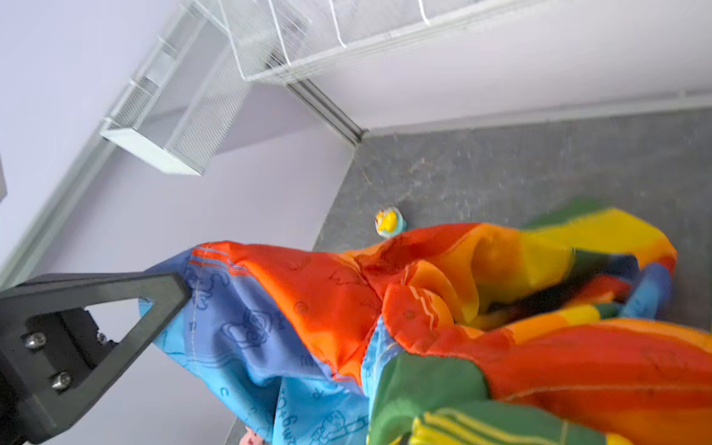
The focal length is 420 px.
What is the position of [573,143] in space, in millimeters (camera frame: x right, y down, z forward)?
(309, -105, 545)

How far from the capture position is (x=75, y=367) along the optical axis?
0.703 feet

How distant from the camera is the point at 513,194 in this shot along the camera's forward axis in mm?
581

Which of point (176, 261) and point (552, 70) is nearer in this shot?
point (176, 261)

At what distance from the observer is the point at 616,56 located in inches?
18.73

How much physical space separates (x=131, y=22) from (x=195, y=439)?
0.67 metres

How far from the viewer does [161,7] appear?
0.74 metres

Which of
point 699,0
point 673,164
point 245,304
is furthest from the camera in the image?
point 673,164

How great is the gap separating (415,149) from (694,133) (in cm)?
45.5

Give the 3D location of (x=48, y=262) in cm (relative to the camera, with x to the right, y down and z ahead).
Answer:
(-43.0, 5.3, 68.6)

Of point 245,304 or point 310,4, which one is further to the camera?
point 310,4

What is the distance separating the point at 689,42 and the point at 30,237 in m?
0.87

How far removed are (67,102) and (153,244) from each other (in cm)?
22.6

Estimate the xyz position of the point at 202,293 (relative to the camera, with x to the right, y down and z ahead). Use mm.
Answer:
(-70, 31, 213)

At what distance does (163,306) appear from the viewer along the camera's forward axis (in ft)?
0.70

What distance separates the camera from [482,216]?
0.60 metres

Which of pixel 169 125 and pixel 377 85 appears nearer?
pixel 169 125

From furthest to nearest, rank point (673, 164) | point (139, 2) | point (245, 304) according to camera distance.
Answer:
1. point (139, 2)
2. point (673, 164)
3. point (245, 304)

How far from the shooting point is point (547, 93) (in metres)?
0.59

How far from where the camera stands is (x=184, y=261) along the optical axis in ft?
0.72

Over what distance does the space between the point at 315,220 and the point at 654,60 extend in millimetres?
672

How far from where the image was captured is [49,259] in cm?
68.5

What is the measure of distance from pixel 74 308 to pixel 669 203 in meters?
0.53
